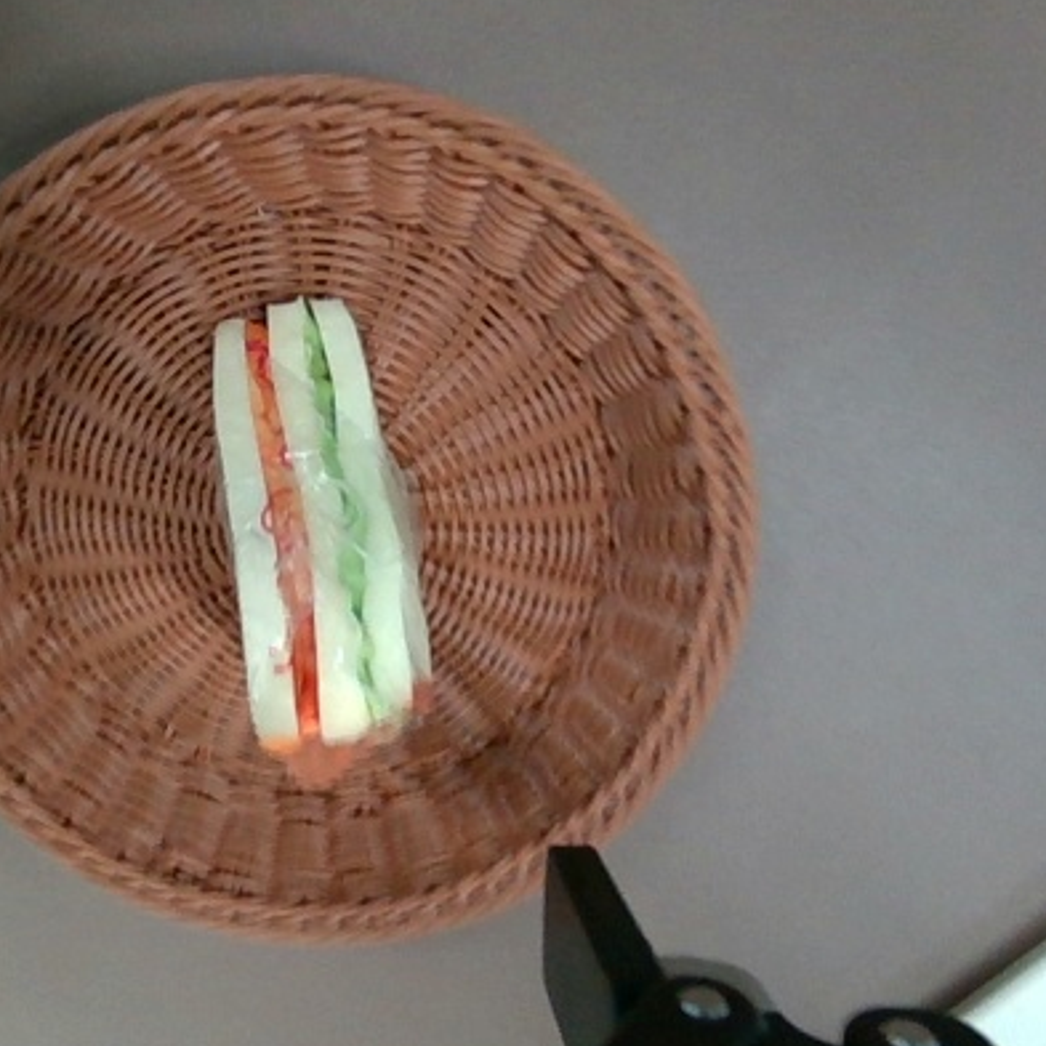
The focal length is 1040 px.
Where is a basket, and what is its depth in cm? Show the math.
Pixel: (57, 751)
Endpoints: (171, 94), (447, 922)
Size in pixels = sqrt((447 - 171)^2 + (922 - 94)^2) = 873 px
Physical size: about 29.4 cm
Distance from the camera = focal length * physical size / size in pixels = 1040 * 29.4 / 873 = 35.0 cm
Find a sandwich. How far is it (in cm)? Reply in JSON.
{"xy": [318, 530], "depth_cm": 30.9}
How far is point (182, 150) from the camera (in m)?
0.328
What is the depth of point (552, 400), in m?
0.374
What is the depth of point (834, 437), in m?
0.382
